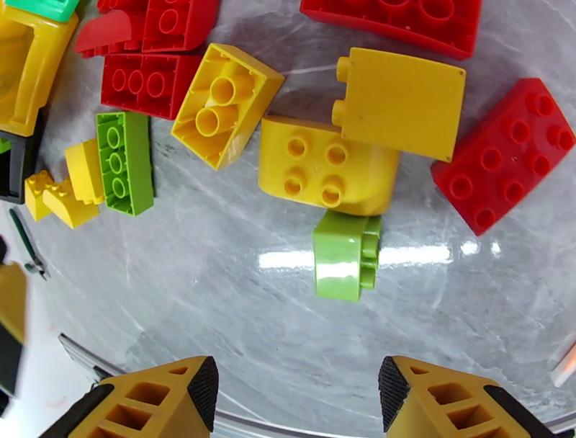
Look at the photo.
Question: Moving left or right — which one takes the gripper away from the green lego at 346,240?
Answer: Left

Question: I need the gripper to get closer to the green lego at 346,240. In the image, should it go down or up?
Answer: Up

Question: hand right of the yellow brick at 402,104?
Answer: No

Question: Looking at the frame, which way is the green lego at 346,240 from the yellow brick at 402,104, up or down?
Answer: Down

